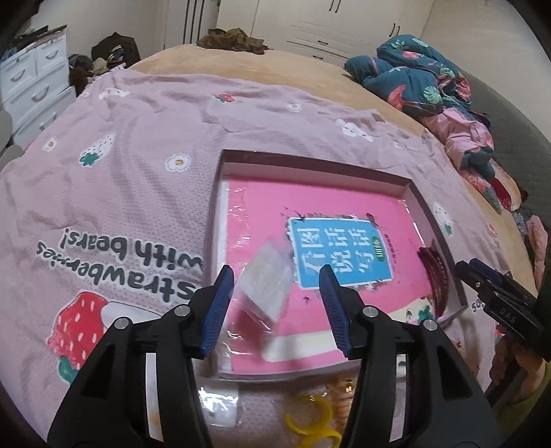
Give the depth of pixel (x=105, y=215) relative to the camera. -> 17.5 cm
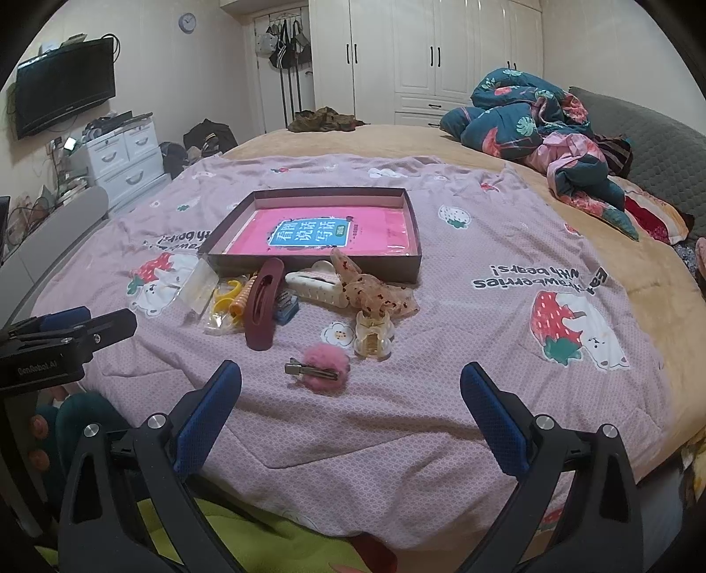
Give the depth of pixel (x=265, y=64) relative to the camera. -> 235.3 cm
